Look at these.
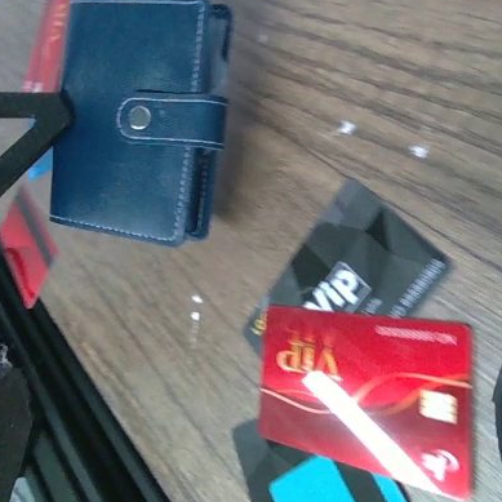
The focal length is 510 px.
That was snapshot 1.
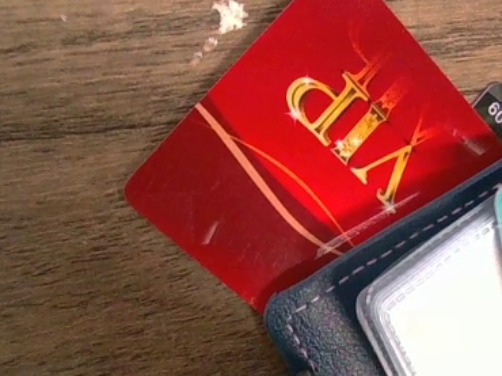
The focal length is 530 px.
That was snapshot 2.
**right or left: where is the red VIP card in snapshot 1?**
right

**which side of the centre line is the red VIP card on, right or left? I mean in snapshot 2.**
right

